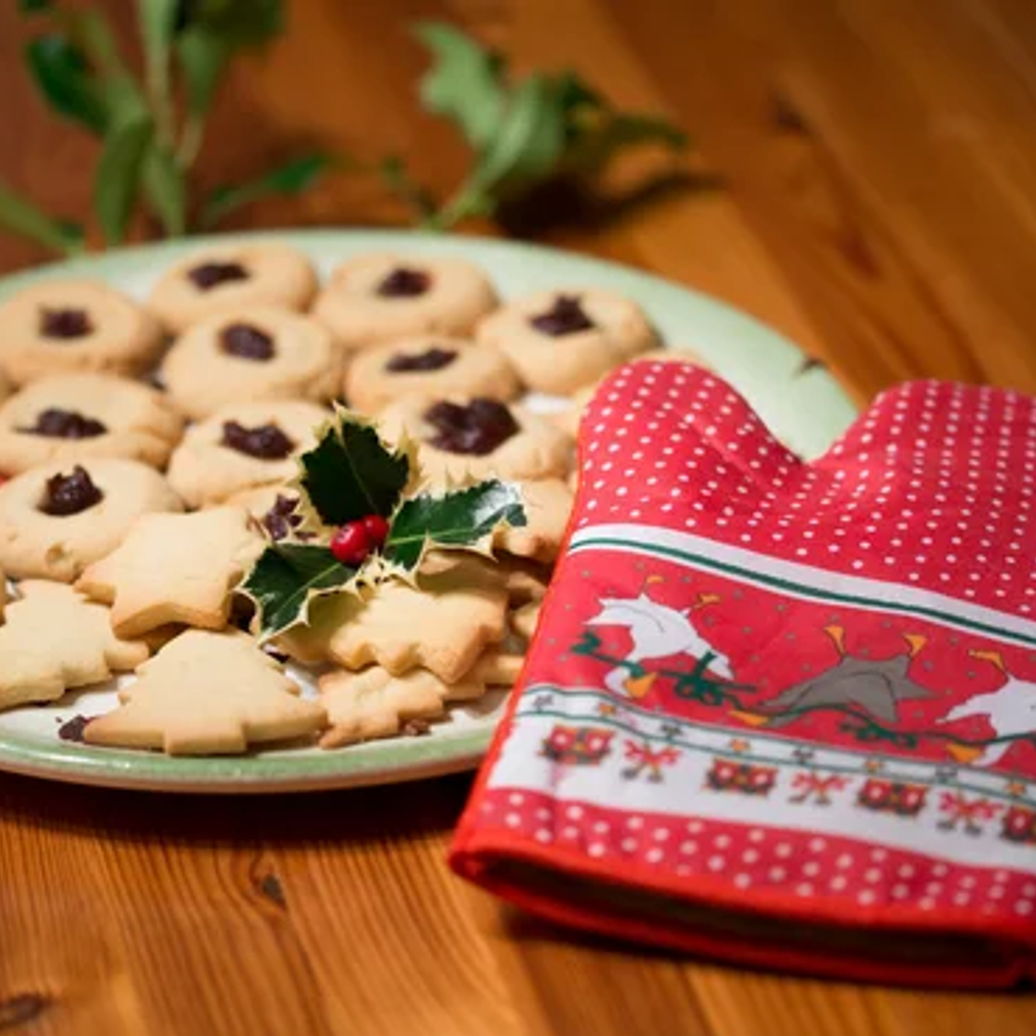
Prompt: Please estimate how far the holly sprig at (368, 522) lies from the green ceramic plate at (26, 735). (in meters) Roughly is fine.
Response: 0.10 metres

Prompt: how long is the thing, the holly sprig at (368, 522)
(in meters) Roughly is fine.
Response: 0.07 metres

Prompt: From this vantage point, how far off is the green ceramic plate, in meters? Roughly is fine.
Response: 0.74 metres

